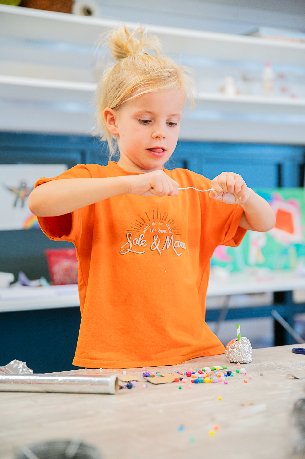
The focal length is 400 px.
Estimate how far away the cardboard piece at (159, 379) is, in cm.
71.4
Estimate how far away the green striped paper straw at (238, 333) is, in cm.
88.8
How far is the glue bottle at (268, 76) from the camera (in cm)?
249.6
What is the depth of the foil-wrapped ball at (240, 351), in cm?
82.7
